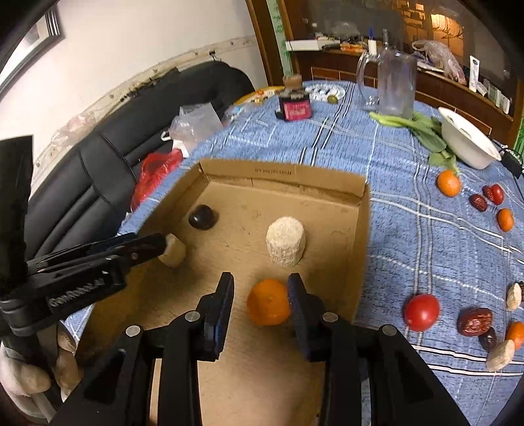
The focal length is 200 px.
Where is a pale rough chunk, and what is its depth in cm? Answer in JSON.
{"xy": [286, 234], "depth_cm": 15.5}
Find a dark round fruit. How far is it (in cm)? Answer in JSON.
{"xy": [202, 219], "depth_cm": 20.3}
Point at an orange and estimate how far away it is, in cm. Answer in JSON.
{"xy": [268, 305], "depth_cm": 12.9}
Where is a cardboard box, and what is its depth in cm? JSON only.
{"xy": [261, 380], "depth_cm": 11.6}
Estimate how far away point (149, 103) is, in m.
0.766
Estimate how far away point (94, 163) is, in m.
0.674
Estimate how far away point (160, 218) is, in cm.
20.9
